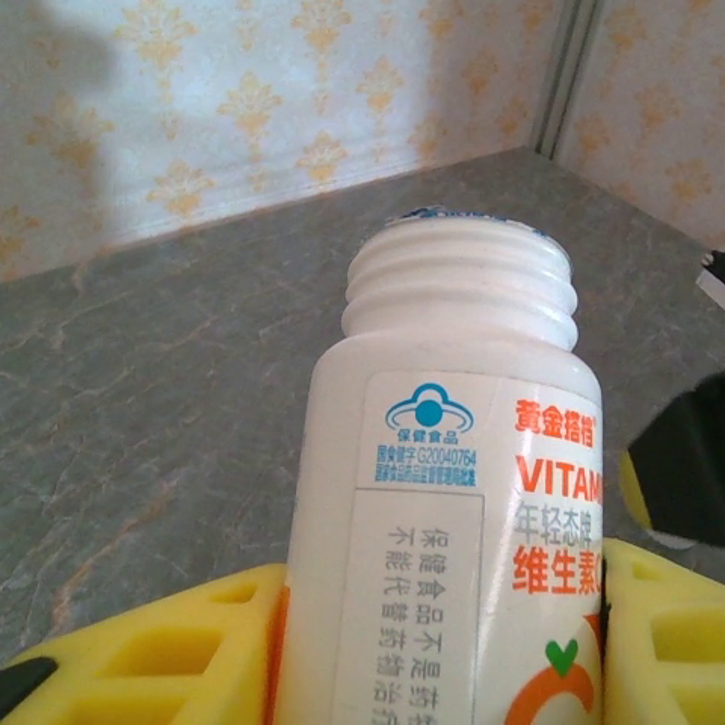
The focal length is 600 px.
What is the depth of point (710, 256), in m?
0.262
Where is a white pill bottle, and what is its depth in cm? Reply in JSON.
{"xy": [444, 589], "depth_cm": 6.3}
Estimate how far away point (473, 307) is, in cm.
7.5
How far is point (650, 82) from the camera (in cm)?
68.1
